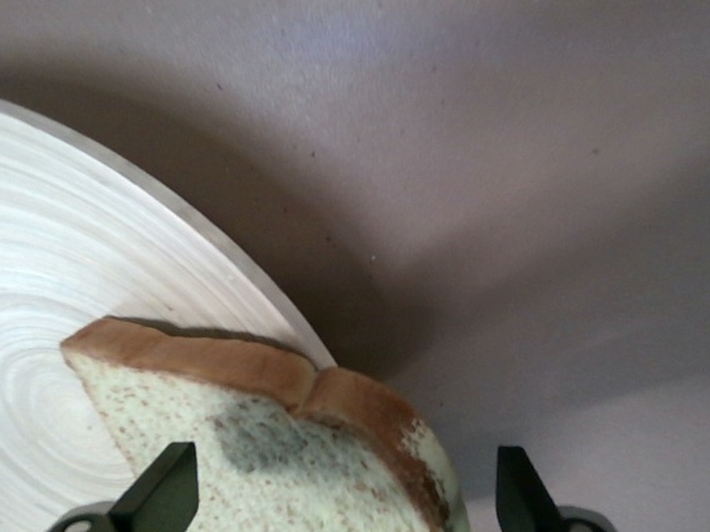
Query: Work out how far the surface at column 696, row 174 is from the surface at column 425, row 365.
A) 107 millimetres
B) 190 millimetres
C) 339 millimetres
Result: A
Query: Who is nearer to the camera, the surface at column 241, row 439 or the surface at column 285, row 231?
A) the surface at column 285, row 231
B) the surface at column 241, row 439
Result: B
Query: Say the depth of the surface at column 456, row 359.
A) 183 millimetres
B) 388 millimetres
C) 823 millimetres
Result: A
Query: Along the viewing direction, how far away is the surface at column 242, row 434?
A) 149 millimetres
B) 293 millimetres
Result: A
